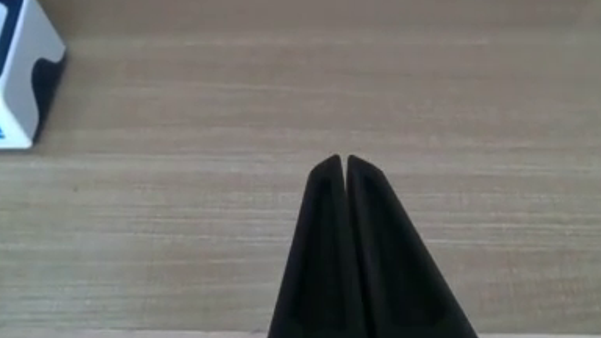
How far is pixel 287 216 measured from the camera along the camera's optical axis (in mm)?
356

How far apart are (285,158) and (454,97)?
156 millimetres

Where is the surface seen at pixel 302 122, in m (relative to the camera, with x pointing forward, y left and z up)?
(0.409, -0.002, 0.036)

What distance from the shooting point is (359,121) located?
1.353 feet

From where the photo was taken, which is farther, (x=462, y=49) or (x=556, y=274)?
(x=462, y=49)

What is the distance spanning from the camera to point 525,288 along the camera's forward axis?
0.339m

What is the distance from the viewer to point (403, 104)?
42.5 cm

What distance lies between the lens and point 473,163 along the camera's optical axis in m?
0.394

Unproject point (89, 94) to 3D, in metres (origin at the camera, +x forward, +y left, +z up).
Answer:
(0.421, 0.172, 0.061)

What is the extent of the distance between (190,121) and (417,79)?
194mm

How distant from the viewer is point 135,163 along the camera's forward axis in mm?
378

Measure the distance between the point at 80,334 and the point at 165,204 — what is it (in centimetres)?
10.0

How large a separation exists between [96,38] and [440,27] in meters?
0.314

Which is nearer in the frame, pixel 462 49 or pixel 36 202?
pixel 36 202

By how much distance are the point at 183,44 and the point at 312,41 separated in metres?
0.114

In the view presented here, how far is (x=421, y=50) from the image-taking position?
464 mm

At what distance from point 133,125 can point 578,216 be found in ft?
1.122

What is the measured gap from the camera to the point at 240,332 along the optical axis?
307 millimetres

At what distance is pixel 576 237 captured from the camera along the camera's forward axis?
36.5 cm

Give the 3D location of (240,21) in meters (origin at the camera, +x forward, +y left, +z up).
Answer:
(0.481, 0.056, 0.136)

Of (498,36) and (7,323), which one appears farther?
(498,36)
